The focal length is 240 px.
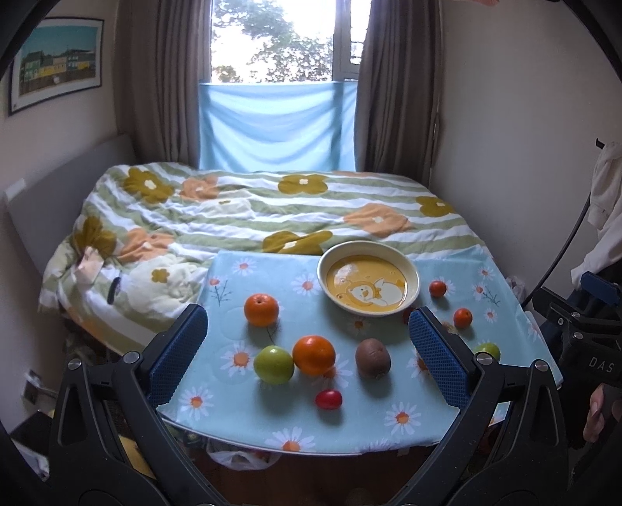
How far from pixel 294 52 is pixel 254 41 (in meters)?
0.29

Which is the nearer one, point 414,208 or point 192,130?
point 414,208

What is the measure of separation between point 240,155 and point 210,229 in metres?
0.86

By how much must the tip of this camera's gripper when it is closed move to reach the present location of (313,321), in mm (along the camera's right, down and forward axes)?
(7, 105, 257)

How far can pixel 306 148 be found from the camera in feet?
5.29

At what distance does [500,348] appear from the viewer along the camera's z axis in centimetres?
30.2

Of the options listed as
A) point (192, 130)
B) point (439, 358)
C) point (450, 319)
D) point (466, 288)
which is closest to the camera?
point (439, 358)

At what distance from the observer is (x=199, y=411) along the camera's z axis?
0.786 ft

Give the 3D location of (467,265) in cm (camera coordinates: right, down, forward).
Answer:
(39.2, 6.7, 49.9)

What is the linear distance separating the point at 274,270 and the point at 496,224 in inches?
42.04

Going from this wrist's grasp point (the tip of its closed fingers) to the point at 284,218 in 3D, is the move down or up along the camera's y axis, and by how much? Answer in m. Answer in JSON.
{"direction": "up", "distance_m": 0.115}

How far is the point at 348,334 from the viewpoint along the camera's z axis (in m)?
0.36

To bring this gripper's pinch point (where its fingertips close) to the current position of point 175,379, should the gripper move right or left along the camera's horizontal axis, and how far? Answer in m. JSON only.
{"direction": "left", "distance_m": 0.052}

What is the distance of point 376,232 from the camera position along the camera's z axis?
0.91 m

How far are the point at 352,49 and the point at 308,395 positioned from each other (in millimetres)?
1811

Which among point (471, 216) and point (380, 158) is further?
point (380, 158)

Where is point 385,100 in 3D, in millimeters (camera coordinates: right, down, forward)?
(484, -877, 1299)

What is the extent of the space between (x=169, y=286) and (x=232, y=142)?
3.972ft

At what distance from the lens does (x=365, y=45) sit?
3.556 ft

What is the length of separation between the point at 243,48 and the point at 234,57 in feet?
0.29

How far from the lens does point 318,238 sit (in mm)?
847

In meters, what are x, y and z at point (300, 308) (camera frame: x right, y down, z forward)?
(-0.016, 0.123, 0.410)

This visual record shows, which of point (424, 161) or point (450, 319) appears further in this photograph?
point (424, 161)

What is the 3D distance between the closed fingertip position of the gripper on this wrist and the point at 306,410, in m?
0.23

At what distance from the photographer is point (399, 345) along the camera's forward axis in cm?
34.3

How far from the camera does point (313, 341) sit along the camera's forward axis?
0.988 ft

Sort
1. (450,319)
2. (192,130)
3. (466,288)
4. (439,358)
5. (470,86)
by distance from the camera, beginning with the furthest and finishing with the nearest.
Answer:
(192,130) > (470,86) > (466,288) > (450,319) > (439,358)
